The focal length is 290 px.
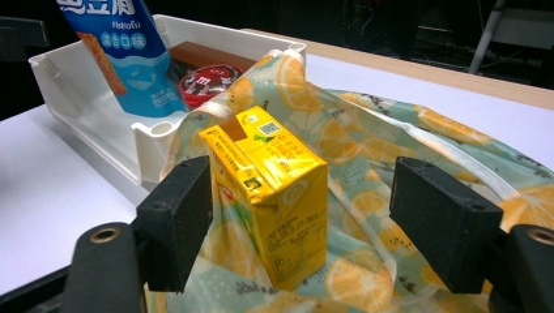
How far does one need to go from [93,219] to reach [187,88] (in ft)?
0.487

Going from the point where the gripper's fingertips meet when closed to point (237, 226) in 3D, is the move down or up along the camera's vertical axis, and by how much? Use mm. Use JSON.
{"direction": "down", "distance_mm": 34}

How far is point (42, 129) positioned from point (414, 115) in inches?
17.55

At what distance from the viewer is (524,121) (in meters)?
0.299

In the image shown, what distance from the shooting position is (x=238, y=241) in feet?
0.522

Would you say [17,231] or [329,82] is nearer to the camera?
[17,231]

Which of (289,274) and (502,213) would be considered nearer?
(502,213)

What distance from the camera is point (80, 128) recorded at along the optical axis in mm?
345

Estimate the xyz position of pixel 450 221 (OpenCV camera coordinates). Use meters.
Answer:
(0.044, 0.016, 0.071)

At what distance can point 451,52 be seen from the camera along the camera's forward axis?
1.775m

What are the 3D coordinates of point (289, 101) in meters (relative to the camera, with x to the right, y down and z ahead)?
(0.008, -0.034, 0.176)

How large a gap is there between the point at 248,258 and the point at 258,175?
2.13 inches

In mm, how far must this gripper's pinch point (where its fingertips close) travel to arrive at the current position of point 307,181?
20

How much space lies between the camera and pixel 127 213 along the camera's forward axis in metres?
0.259

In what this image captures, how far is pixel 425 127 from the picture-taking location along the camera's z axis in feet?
0.551

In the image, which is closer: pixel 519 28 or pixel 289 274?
pixel 289 274

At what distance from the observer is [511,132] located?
29.0 cm

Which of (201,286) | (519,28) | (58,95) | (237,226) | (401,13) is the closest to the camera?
(201,286)

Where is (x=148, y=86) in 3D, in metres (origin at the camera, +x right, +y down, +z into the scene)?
(-0.153, -0.083, 0.338)

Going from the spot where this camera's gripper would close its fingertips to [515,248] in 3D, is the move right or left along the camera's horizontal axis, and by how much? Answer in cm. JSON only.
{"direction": "right", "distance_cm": 4.1}

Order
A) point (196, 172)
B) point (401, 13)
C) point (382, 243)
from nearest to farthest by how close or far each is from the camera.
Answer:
point (196, 172)
point (382, 243)
point (401, 13)

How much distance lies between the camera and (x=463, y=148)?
0.148 meters

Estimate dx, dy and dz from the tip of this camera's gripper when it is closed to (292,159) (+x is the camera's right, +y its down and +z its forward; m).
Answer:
(-0.002, -0.005, 0.020)

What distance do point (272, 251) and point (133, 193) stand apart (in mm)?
189

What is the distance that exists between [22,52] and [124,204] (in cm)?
14.4

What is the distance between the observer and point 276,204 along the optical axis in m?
0.127

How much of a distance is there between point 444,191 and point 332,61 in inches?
16.08
